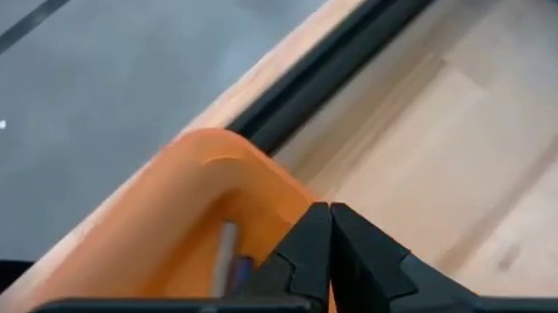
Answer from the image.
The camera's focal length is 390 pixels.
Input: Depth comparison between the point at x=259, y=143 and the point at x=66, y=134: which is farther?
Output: The point at x=66, y=134.
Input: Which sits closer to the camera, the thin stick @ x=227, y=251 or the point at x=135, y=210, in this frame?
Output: The point at x=135, y=210.
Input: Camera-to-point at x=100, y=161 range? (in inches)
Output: Approximately 48.0 inches.
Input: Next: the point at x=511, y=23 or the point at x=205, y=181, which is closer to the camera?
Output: The point at x=205, y=181.
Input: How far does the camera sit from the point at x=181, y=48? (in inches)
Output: Approximately 51.2 inches.
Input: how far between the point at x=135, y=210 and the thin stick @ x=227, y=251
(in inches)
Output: Approximately 1.8 inches.
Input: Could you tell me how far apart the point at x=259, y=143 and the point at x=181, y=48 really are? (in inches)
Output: Approximately 47.5 inches.
